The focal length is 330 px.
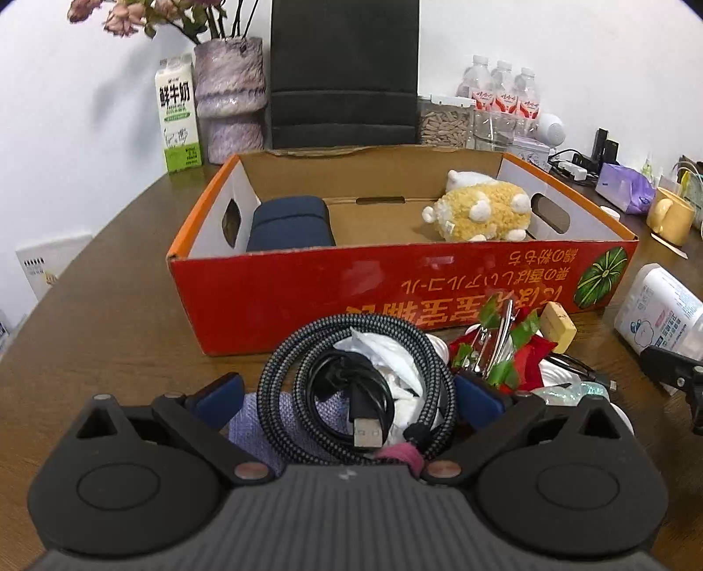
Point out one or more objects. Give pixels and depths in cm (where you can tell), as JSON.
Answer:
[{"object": "purple cloth", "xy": [245, 432], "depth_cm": 14.7}, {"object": "dark blue case", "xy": [290, 224], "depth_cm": 26.5}, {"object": "red cardboard box", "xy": [396, 299], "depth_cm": 17.7}, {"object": "yellow plush toy", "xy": [479, 211], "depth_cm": 26.0}, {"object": "coiled grey braided cable", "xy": [281, 374]}]

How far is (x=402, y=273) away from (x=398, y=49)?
1.622 feet

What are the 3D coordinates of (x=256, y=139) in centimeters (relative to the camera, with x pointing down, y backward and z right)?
(-29.2, -55.4, -17.4)

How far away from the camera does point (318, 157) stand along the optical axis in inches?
13.48

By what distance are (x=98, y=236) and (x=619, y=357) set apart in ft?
1.892

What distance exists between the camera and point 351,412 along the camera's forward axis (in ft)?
0.444

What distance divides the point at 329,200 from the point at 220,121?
0.316m

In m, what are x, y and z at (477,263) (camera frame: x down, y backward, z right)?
(-0.017, -0.170, 0.071)

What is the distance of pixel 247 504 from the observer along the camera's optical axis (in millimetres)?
48

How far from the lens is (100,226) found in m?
0.702

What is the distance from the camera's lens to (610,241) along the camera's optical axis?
0.177 meters

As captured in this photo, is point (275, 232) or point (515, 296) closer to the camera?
point (515, 296)

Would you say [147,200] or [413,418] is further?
[147,200]

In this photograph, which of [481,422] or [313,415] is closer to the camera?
[481,422]

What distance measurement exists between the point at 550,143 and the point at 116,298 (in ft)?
2.746

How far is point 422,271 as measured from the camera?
0.167 metres

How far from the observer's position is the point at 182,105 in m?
0.483

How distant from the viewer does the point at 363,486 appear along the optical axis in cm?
5.5
